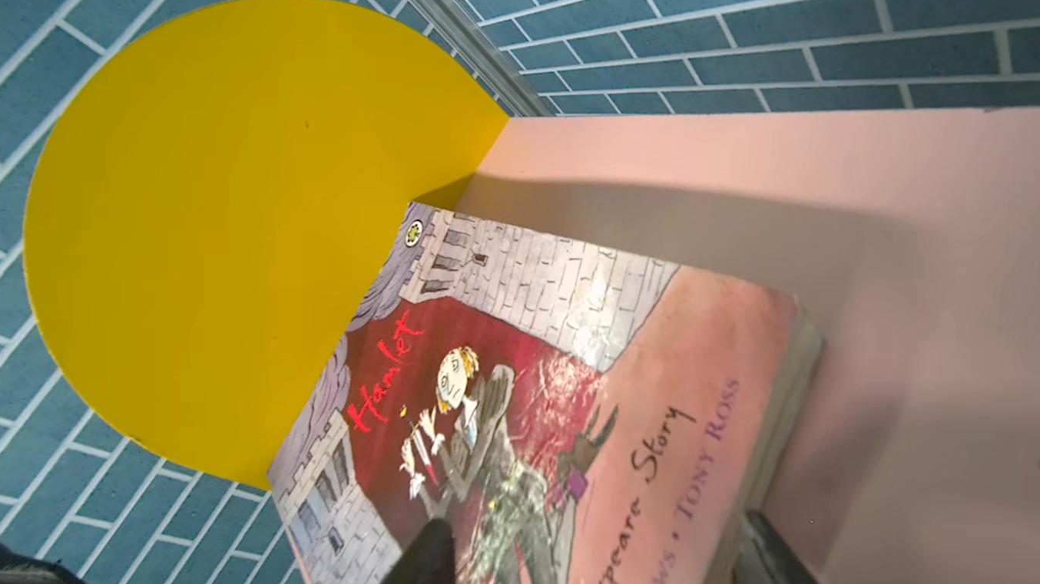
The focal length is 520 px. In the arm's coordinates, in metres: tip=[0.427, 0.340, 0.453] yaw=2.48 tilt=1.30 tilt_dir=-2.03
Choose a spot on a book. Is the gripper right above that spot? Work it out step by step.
Book: pixel (560, 391)
Spot straight below the gripper: (649, 575)
Offset right in the image ~ -0.023 m
Offset up in the image ~ 0.046 m
Image right, in the arm's axes = (cos(yaw), sin(yaw)) = (cos(2.48), sin(2.48)) = (-0.789, 0.614)
Image up, in the arm's axes = (-sin(yaw), cos(yaw)) = (-0.614, -0.789)
Move = offset right * image right + offset up * image up = -0.023 * (-0.789, 0.614) + 0.046 * (-0.614, -0.789) = (-0.010, -0.050) m
New position = tip + move = (0.427, 0.340) + (-0.010, -0.050) = (0.417, 0.290) m
Distance to move = sqrt((-0.010)**2 + (-0.050)**2) = 0.051 m
Lined up (within 0.02 m)? 0.051 >= 0.02, so no
